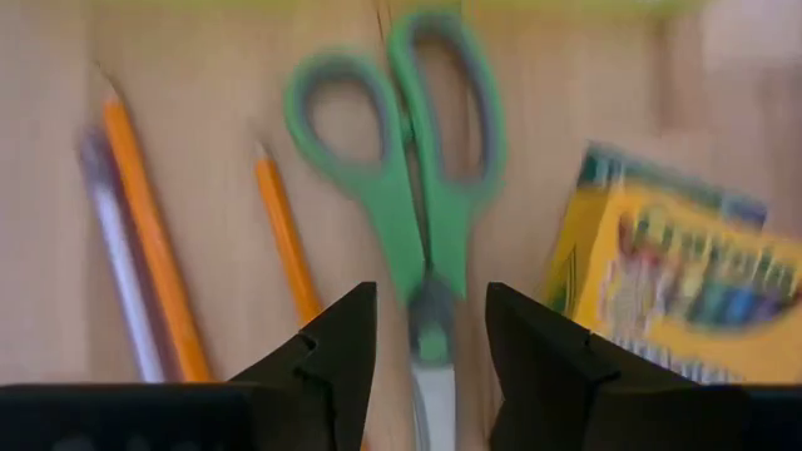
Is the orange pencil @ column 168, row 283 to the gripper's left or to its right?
left

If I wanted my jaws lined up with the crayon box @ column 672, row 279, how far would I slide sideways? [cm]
right by 7.3 cm

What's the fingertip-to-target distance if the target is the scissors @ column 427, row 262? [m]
0.033 m

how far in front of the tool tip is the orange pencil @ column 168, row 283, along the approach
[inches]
1.1 in

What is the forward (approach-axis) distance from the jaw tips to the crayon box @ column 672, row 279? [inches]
0.5 in

